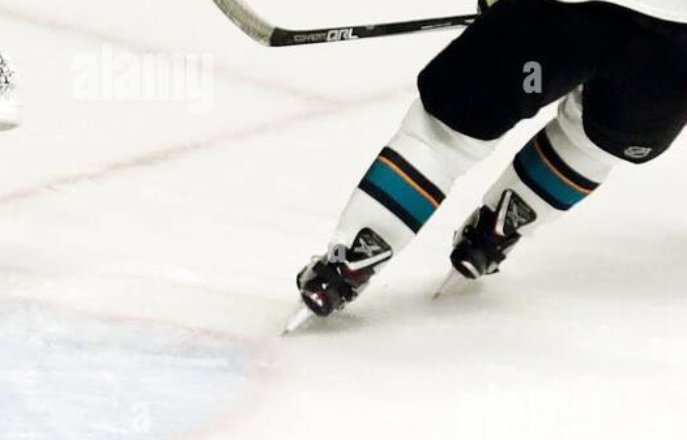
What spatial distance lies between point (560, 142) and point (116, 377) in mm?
825

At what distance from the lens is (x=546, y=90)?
682 cm

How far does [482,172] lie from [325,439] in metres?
2.34

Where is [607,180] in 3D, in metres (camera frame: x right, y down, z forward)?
(0.46, -0.07, 8.64)

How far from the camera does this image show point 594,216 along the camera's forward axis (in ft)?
27.1

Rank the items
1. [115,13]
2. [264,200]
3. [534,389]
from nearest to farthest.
[534,389] < [264,200] < [115,13]

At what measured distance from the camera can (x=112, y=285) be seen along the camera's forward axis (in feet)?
24.6

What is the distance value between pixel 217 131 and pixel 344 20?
4.45 ft

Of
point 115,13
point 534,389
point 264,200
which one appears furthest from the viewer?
point 115,13

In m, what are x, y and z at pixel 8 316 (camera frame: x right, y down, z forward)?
(-0.49, 0.14, 7.17)

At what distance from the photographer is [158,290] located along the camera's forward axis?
745cm

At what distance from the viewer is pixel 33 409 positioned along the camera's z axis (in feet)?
21.2

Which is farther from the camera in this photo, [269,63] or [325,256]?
[269,63]

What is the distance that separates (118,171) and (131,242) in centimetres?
72

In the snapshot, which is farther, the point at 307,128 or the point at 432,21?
the point at 307,128

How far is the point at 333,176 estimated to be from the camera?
859 cm

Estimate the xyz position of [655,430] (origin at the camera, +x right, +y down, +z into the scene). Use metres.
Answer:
(0.40, 0.27, 6.41)

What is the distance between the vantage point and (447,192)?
22.8 ft

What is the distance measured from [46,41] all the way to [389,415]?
3.55m

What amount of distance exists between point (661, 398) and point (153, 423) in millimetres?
715

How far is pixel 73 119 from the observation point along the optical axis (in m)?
9.13

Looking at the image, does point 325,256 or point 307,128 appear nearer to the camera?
point 325,256

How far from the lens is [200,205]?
27.2 feet
